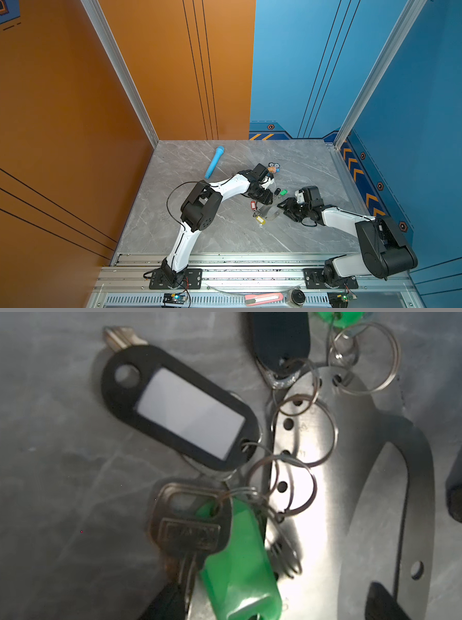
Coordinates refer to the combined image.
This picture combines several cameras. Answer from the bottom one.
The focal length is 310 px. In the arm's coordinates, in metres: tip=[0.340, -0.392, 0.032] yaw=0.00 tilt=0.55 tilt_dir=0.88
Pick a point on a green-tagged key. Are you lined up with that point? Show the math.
Green-tagged key: at (240, 575)
Going straight down, the gripper lands at: (259, 584)
Gap right in the image ≈ -0.006 m
Gap up in the image ≈ 0.003 m
Image right, in the arm's axes = (cos(yaw), sin(yaw)) = (cos(0.00), sin(0.00)) = (1.000, 0.000)
Image up, in the arm's axes = (-sin(yaw), cos(yaw)) = (0.000, 1.000)
Move = gap right × image right + gap up × image up = -0.006 × (1.000, 0.000) + 0.003 × (0.000, 1.000) = (-0.006, 0.003) m
Target = tip + move = (0.340, -0.392) + (-0.006, 0.003) = (0.334, -0.389) m
Distance to move = √((-0.006)² + 0.003²) = 0.007 m
Lined up (within 0.02 m)? 0.007 < 0.02, so yes
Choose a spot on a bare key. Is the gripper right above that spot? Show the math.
Bare key: at (186, 530)
Going straight down, the gripper lands at: (259, 584)
Gap right in the image ≈ -0.022 m
Gap up in the image ≈ 0.019 m
Image right, in the arm's axes = (cos(yaw), sin(yaw)) = (cos(0.00), sin(0.00)) = (1.000, 0.000)
Image up, in the arm's axes = (-sin(yaw), cos(yaw)) = (0.000, 1.000)
Move = gap right × image right + gap up × image up = -0.022 × (1.000, 0.000) + 0.019 × (0.000, 1.000) = (-0.022, 0.019) m
Target = tip + move = (0.340, -0.392) + (-0.022, 0.019) = (0.318, -0.373) m
Distance to move = √((-0.022)² + 0.019²) = 0.029 m
Lined up (within 0.02 m)? 0.029 ≥ 0.02, so no
